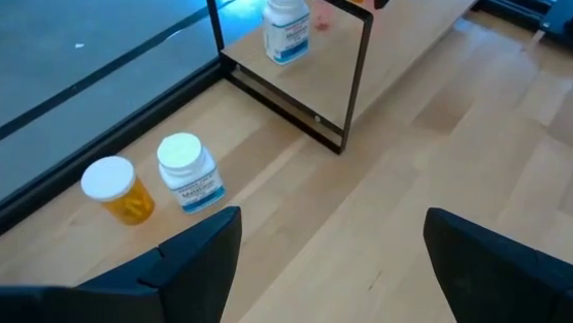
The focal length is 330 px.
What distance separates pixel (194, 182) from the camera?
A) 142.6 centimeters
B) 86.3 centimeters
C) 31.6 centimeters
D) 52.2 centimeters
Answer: C) 31.6 centimeters
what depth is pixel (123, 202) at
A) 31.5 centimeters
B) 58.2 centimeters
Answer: A) 31.5 centimeters
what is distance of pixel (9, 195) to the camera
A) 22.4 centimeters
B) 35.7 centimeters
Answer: B) 35.7 centimeters
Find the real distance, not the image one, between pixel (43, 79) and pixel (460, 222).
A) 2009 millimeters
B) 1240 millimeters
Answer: A) 2009 millimeters
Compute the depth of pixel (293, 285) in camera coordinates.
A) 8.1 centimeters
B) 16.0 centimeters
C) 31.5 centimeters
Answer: C) 31.5 centimeters
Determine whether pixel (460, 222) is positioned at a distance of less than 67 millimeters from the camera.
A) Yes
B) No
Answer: B) No
